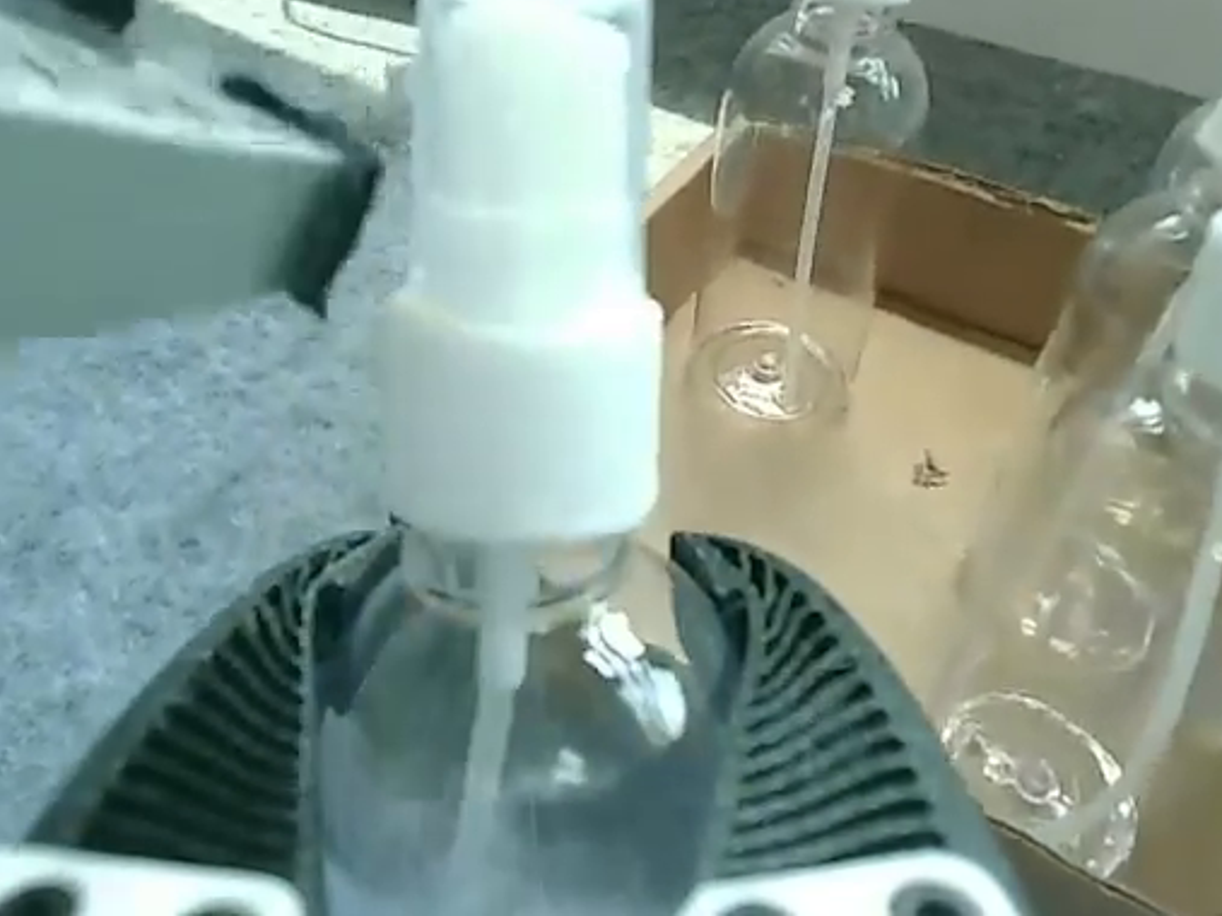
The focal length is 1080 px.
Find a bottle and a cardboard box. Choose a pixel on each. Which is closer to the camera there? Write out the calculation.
Bottle: at (830, 85), depth ~ 20.8 cm
Cardboard box: at (852, 505), depth ~ 24.6 cm
Comparison: 20.8 < 24.6
Closer: bottle
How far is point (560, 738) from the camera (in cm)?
9.3
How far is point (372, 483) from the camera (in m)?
0.249
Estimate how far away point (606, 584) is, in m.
0.094
